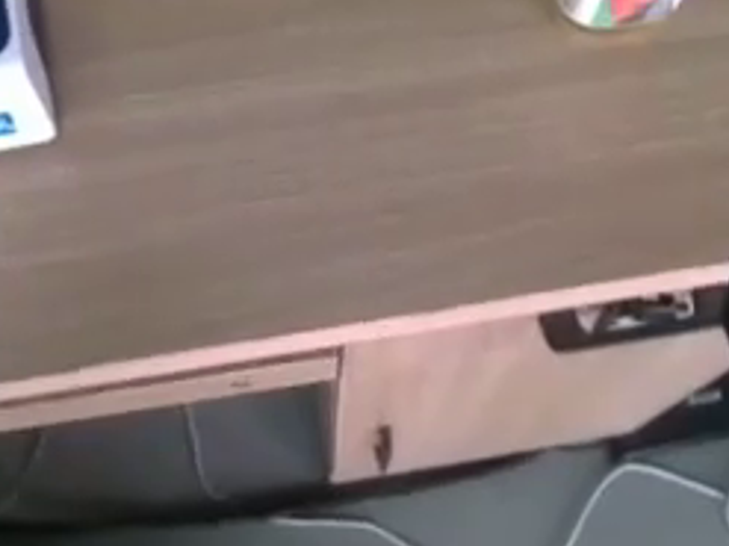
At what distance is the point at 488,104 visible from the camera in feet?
1.591

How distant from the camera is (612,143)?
0.482 m

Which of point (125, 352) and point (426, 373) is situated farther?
point (426, 373)

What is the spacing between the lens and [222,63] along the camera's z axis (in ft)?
1.593

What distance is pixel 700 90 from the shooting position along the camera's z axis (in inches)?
19.53

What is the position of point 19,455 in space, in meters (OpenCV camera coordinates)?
(-0.413, 0.218, 1.103)

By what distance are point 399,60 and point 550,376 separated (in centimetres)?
30.0

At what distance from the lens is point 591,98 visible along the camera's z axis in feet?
1.607

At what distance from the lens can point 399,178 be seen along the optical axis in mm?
467

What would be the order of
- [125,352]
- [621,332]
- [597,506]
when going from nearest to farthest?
[125,352], [621,332], [597,506]

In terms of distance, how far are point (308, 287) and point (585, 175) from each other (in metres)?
0.143

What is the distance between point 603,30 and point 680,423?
2.504ft

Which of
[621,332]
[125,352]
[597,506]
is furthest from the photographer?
[597,506]

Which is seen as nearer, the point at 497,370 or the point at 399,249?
the point at 399,249

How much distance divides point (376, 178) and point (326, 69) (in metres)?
0.064

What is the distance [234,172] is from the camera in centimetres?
46.4

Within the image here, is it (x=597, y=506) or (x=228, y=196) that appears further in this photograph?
(x=597, y=506)

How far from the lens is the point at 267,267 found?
44.7 centimetres

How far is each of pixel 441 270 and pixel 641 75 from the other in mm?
145

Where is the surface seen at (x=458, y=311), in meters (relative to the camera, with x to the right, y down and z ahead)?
(0.042, 0.018, 0.449)

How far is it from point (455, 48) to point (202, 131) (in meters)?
0.133

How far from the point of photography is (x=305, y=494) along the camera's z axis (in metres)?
1.099

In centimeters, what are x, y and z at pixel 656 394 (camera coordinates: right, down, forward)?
(25.1, 10.7, 86.0)
